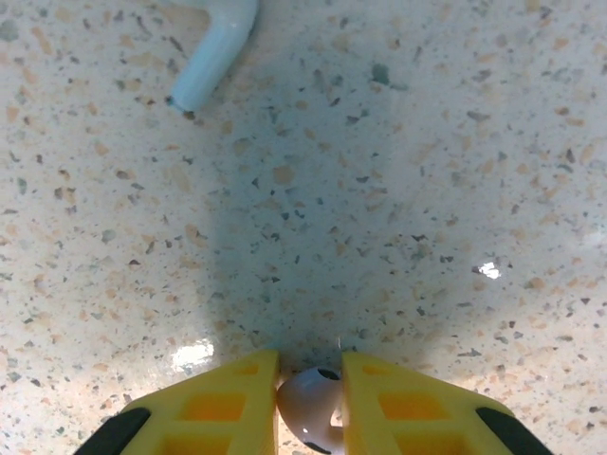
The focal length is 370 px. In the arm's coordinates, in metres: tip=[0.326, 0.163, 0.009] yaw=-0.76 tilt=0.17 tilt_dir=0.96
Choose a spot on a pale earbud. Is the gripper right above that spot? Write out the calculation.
Pale earbud: at (305, 406)
Where the gripper would land: (310, 369)
Gap right in the image ~ -0.001 m
Gap up in the image ~ -0.002 m
Image right, in the arm's axes = (cos(yaw), sin(yaw)) = (cos(-0.76), sin(-0.76)) = (0.725, -0.689)
Image up, in the arm's axes = (-sin(yaw), cos(yaw)) = (0.689, 0.725)
Move = gap right * image right + gap up * image up = -0.001 * (0.725, -0.689) + (-0.002) * (0.689, 0.725) = (-0.002, -0.001) m
Target = tip + move = (0.326, 0.163) + (-0.002, -0.001) = (0.324, 0.162) m
Distance to move = sqrt((-0.002)**2 + (-0.001)**2) = 0.002 m
Lined up (within 0.02 m)? 0.002 < 0.02, so yes
